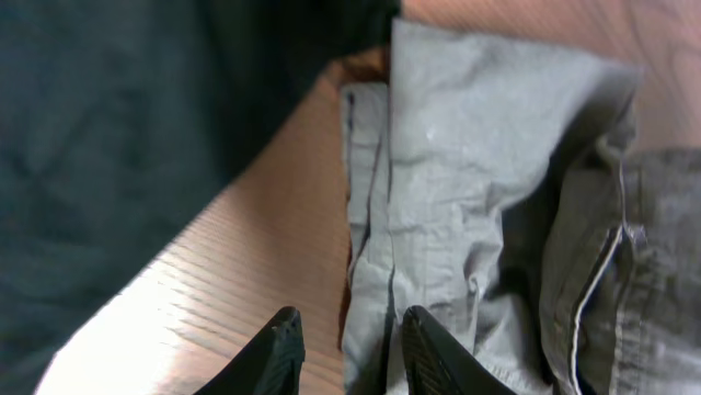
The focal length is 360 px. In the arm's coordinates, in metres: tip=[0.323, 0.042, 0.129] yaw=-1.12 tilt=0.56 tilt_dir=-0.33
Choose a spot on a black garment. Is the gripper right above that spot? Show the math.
Black garment: pixel (154, 87)
Where the gripper would land: (260, 237)
Error right in the image ≈ -0.056 m
Error up in the image ≈ 0.085 m
Image right, in the arm's axes = (cos(yaw), sin(yaw)) = (cos(-1.12), sin(-1.12)) = (0.436, -0.900)
Image up, in the arm's axes = (-sin(yaw), cos(yaw)) = (0.900, 0.436)
Move = error right · image right + error up · image up = -0.056 · (0.436, -0.900) + 0.085 · (0.900, 0.436) = (0.052, 0.087) m
Target = tip + move = (0.323, 0.042) + (0.052, 0.087) = (0.375, 0.129) m
Distance to move = √(0.052² + 0.087²) = 0.101 m
Lined up (within 0.02 m)? 0.101 ≥ 0.02, so no
